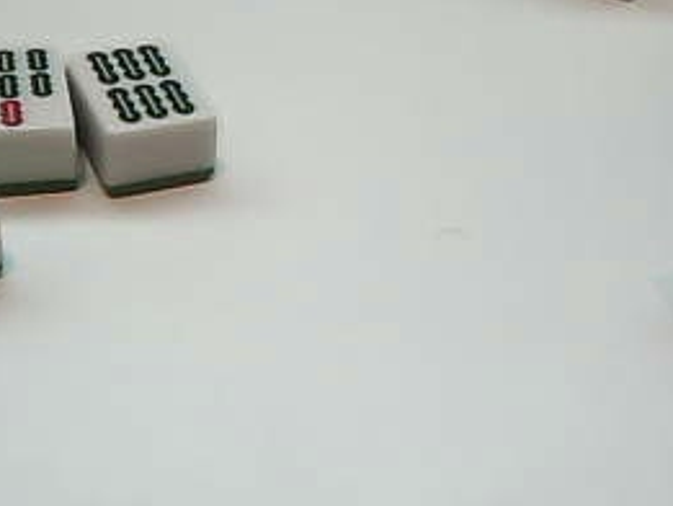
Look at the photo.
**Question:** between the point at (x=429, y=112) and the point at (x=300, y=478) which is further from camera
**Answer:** Probably the point at (x=429, y=112).

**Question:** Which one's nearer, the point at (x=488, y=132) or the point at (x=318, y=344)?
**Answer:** The point at (x=318, y=344).

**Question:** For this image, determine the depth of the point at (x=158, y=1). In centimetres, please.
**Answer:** Roughly 42 cm from the viewpoint.

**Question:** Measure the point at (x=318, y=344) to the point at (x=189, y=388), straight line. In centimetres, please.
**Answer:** 4 cm

